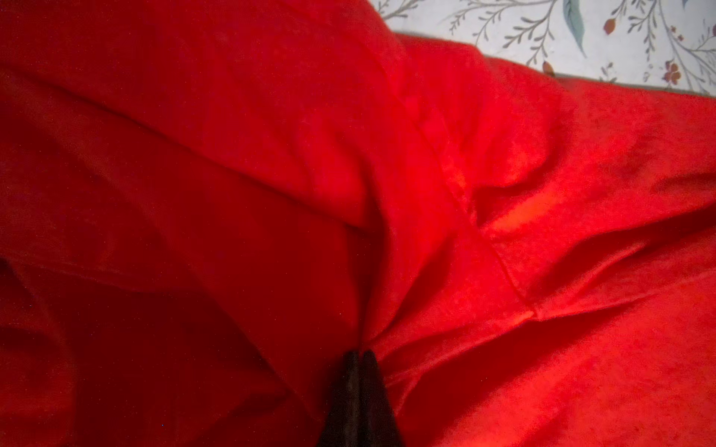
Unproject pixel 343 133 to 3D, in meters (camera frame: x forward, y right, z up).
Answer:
(0.096, -0.006, 0.032)

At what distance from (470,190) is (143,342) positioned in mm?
132

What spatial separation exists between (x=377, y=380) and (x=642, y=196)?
5.51 inches

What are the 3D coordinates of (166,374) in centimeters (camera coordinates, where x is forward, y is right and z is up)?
(8.4, -6.4, -4.7)

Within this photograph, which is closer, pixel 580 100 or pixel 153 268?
pixel 153 268

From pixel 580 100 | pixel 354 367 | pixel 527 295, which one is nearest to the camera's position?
pixel 354 367

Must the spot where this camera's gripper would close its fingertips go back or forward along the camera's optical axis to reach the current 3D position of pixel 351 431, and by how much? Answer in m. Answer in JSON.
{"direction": "back", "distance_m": 0.033}

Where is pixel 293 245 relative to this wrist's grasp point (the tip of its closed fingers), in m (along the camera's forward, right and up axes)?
(0.000, -0.023, 0.043)

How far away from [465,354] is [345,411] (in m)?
0.061

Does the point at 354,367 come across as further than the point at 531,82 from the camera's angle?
No

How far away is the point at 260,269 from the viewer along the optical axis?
90 millimetres

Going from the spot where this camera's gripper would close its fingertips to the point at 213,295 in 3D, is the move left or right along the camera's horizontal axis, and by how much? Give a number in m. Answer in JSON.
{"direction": "left", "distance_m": 0.049}

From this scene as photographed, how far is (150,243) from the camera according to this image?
0.086m

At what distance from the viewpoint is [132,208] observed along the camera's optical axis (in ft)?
0.283

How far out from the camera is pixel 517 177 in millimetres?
108

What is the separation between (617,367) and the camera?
0.358 ft

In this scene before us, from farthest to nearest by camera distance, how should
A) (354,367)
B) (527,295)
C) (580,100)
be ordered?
(580,100), (527,295), (354,367)

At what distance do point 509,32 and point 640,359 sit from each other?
15.4cm

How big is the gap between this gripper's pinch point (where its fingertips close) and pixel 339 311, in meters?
0.021

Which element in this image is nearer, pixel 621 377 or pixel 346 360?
pixel 346 360

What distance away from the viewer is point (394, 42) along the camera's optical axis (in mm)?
105

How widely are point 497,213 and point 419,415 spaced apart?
82 millimetres

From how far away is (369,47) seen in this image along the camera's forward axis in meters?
0.104

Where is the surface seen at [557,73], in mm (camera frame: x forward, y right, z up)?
(128, 102, 72)

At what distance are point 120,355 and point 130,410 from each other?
0.054 ft

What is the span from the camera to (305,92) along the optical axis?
9.7cm

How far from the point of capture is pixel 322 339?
0.299 ft
